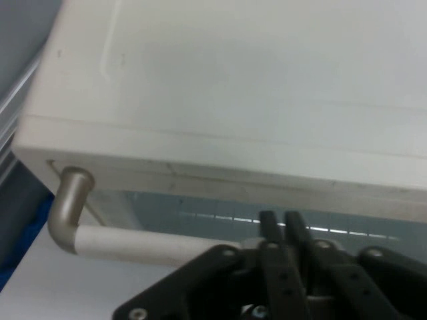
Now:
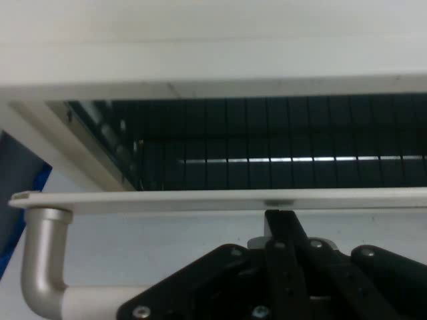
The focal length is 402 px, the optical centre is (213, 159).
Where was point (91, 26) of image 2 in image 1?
[118, 116]
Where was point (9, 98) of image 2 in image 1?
[48, 159]
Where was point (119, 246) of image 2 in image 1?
[107, 281]
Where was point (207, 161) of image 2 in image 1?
[196, 214]
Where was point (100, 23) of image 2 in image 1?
[125, 114]
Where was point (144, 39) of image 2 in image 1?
[155, 131]
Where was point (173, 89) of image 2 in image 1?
[170, 169]
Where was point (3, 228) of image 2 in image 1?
[1, 249]
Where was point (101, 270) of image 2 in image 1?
[87, 301]
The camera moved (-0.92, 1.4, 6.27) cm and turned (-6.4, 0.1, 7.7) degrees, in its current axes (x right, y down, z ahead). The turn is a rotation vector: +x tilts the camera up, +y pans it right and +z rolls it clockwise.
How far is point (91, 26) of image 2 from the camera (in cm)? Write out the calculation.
Match in image 1: (118, 116)
Lens distortion: small
With the camera's turn undone = (118, 116) rotated by (6.4, -0.1, -7.7) degrees = (108, 83)
Parallax in y = 83 - 26 = 57 px
Pixels from centre = 83 - 159 = -76 px
Depth = (focal length × move down - pixels from centre × move ahead) / parallax = (402 × 1.4 - (-76) × 6.27) / 57 = (562.8 - (-476.52)) / 57 = 1039.32 / 57 = 18.2 cm
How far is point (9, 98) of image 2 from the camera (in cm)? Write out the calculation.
Match in image 1: (48, 159)
Lens distortion: small
With the camera's turn undone = (48, 159) rotated by (6.4, -0.1, -7.7) degrees = (45, 136)
Parallax in y = 136 - 98 = 38 px
Pixels from centre = 136 - 159 = -23 px
Depth = (focal length × move down - pixels from centre × move ahead) / parallax = (402 × 1.4 - (-23) × 6.27) / 38 = (562.8 - (-144.21)) / 38 = 707.01 / 38 = 18.6 cm
